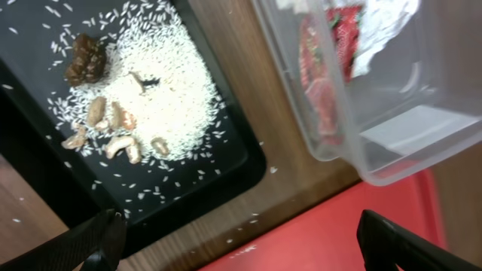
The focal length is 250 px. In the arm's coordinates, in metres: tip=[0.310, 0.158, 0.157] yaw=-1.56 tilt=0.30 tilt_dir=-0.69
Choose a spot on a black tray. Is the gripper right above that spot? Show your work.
Black tray: pixel (35, 154)
Going straight down, the gripper lands at: (209, 132)
Offset right in the image ≈ -0.157 m
Offset up in the image ≈ -0.012 m
Image right, in the arm's axes = (cos(yaw), sin(yaw)) = (cos(-1.56), sin(-1.56)) = (0.011, -1.000)
Image up, in the arm's axes = (-sin(yaw), cos(yaw)) = (1.000, 0.011)
Move = offset right × image right + offset up × image up = -0.157 × (0.011, -1.000) + (-0.012) × (1.000, 0.011) = (-0.014, 0.157) m
Target = tip + move = (0.310, 0.158) + (-0.014, 0.157) = (0.296, 0.315) m
Length of the move = √((-0.014)² + 0.157²) = 0.158 m
Lined up (within 0.02 m)? 0.158 ≥ 0.02, so no
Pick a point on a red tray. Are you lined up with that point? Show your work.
Red tray: pixel (312, 244)
Going straight down, the gripper lands at: (209, 132)
Offset right in the image ≈ 0.134 m
Offset up in the image ≈ -0.158 m
Image right, in the arm's axes = (cos(yaw), sin(yaw)) = (cos(-1.56), sin(-1.56)) = (0.011, -1.000)
Image up, in the arm's axes = (-sin(yaw), cos(yaw)) = (1.000, 0.011)
Move = offset right × image right + offset up × image up = 0.134 × (0.011, -1.000) + (-0.158) × (1.000, 0.011) = (-0.157, -0.136) m
Target = tip + move = (0.310, 0.158) + (-0.157, -0.136) = (0.153, 0.022) m
Length of the move = √((-0.157)² + (-0.136)²) = 0.208 m
Lined up (within 0.02 m)? 0.208 ≥ 0.02, so no
